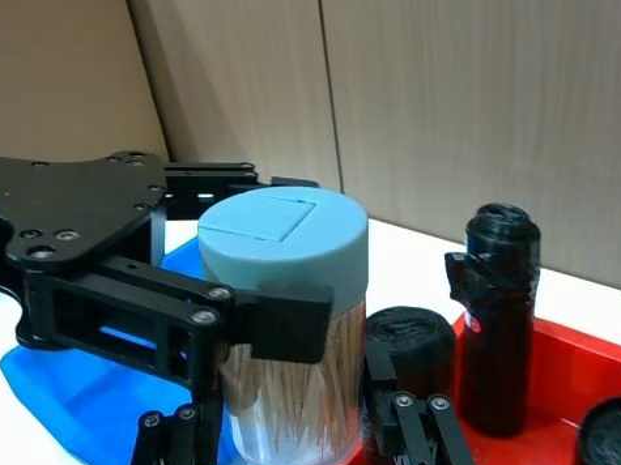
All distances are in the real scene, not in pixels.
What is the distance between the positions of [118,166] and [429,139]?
0.426 metres

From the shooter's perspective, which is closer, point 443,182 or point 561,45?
point 561,45

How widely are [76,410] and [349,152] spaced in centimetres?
40.3

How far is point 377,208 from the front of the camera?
64.2 centimetres

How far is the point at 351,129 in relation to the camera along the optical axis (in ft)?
2.005

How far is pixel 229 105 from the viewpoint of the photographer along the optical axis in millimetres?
742

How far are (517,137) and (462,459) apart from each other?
408 millimetres

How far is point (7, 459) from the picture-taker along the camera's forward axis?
0.395 m

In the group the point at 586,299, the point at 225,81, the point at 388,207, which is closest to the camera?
the point at 586,299

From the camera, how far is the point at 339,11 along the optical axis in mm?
543

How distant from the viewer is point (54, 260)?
113 mm

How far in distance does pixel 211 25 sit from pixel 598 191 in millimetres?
513

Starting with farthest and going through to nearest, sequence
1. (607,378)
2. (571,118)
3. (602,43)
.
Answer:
(571,118), (602,43), (607,378)

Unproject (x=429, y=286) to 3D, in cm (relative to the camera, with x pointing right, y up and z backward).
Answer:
(11.9, -5.4, -52.7)

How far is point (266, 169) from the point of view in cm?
75.4

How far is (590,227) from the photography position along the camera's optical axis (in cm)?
47.7

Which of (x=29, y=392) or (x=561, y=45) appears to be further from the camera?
(x=561, y=45)

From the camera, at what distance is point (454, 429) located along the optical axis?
13.8cm

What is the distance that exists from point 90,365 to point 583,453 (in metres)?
0.393

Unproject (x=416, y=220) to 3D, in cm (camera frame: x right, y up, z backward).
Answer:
(12.3, 1.5, -60.9)

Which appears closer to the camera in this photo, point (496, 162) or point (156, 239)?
point (156, 239)

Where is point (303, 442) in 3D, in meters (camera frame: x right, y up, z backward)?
(-0.002, -0.059, -0.147)
